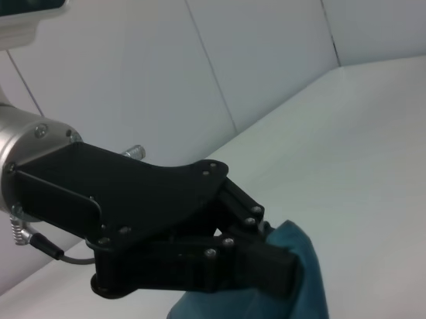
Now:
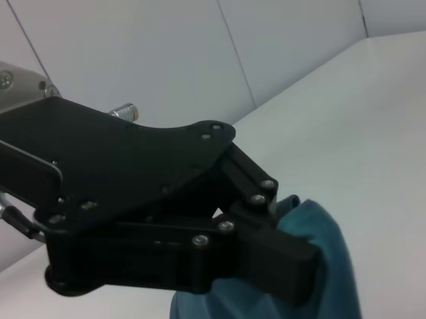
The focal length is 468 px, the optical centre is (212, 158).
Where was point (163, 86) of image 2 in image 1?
[149, 115]
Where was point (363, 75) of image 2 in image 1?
[336, 102]
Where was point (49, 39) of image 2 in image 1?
[40, 74]
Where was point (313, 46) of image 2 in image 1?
[289, 75]
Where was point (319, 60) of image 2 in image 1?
[295, 87]
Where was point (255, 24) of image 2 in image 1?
[235, 56]
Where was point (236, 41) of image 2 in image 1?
[217, 72]
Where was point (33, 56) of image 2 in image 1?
[26, 91]
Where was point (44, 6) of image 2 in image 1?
[36, 44]
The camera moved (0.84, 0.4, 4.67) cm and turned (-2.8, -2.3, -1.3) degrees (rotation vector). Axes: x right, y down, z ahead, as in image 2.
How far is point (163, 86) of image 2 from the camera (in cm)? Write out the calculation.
Match in image 1: (149, 115)
Lens distortion: small
With the camera's turn undone = (149, 115) rotated by (2.8, 2.3, 1.3) degrees = (169, 91)
Shift in x = 169 - 163 = 6 px, too small to triangulate
Depth: about 93.5 cm
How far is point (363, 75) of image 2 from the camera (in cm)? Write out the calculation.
Match in image 1: (336, 102)
Lens distortion: small
With the camera's turn undone = (336, 102) rotated by (2.8, 2.3, 1.3) degrees = (359, 81)
Shift in y = 81 - 75 = 6 px, too small to triangulate
Depth: about 96.3 cm
